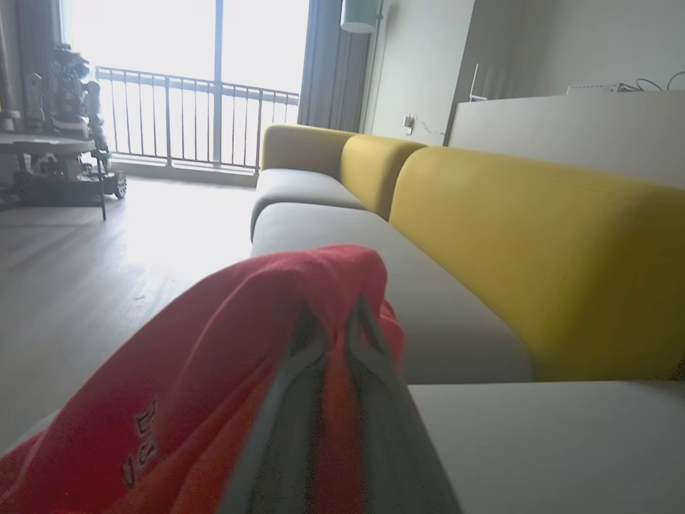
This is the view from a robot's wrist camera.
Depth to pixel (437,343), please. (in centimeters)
Looks like 67 cm.
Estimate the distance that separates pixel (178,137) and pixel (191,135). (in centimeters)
They're about 13 cm apart.
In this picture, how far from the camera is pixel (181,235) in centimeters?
Looks like 192 cm.
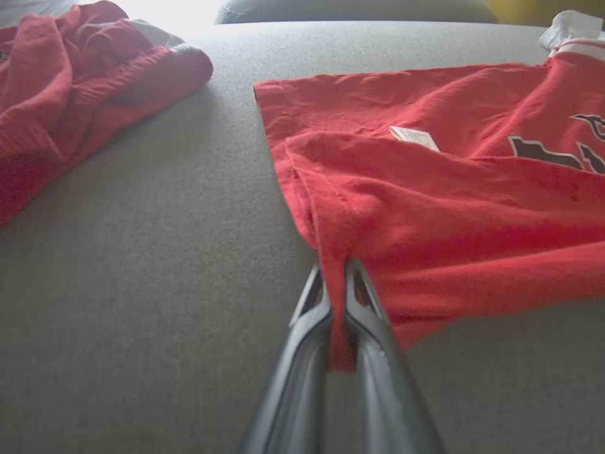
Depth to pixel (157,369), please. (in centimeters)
Looks like 13 cm.
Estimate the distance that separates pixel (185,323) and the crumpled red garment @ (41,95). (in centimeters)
They're about 14 cm apart.
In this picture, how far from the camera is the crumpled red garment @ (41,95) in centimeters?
Looks like 17 cm.
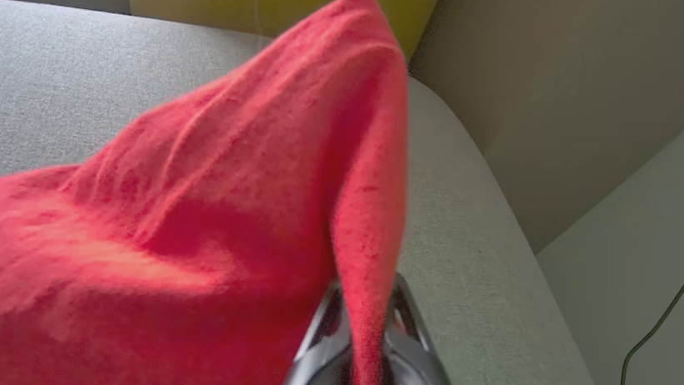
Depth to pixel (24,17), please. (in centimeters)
Looks like 29 cm.
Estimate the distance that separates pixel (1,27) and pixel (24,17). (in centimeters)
They're about 2 cm apart.
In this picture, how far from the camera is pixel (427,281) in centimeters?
Looks like 24 cm.
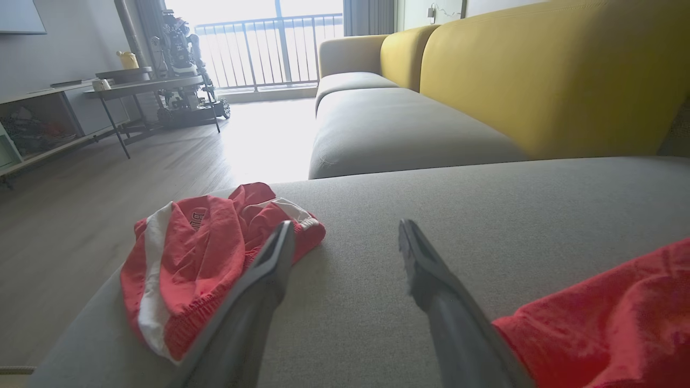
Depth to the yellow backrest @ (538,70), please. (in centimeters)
Looks like 64 cm.
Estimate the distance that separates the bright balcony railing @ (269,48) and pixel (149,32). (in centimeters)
They're about 129 cm apart.
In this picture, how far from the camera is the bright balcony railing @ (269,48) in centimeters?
Looks like 328 cm.
